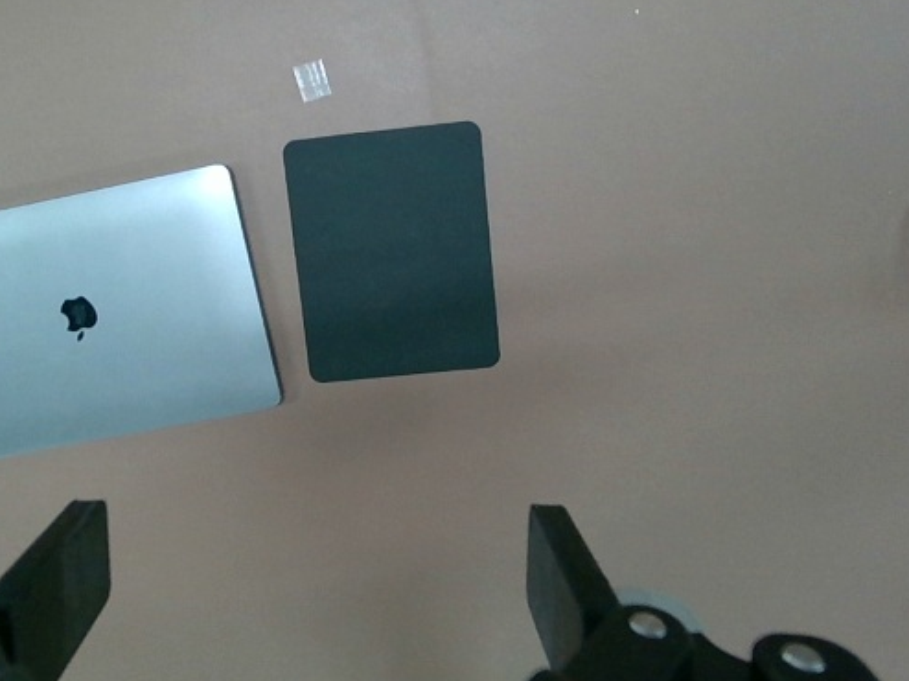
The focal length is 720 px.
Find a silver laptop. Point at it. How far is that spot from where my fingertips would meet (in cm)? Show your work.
Where the fingertips would meet: pixel (319, 520), depth ≈ 16.4 cm
Silver laptop: pixel (94, 315), depth ≈ 61.0 cm
Forward = object depth − fingertip depth = 61.0 − 16.4 = 44.6 cm
Right of the fingertips ≈ -22.1 cm
Down from the fingertips ≈ -0.7 cm
Distance = √(forward² + right² + down²) = √(44.6² + (-22.1)² + (-0.7)²) = 49.8 cm
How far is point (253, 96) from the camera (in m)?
0.589
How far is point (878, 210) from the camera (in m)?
0.580
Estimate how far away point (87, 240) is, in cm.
60.1
